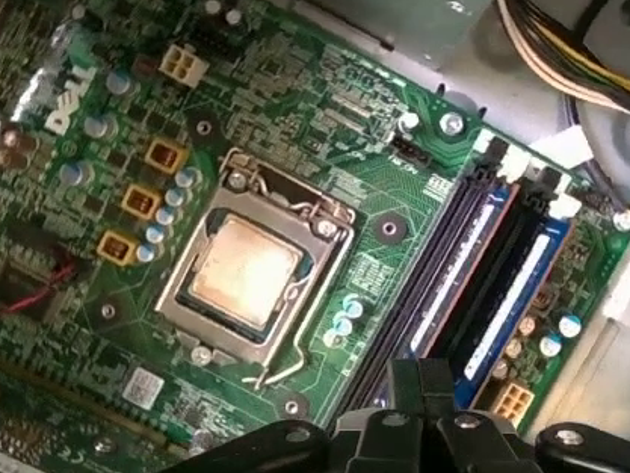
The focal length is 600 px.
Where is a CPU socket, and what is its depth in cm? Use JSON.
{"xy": [257, 265], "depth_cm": 21.0}
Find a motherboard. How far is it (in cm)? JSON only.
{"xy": [213, 213], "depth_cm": 20.8}
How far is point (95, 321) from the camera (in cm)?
21.5
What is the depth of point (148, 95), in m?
0.209
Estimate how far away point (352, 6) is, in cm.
19.2
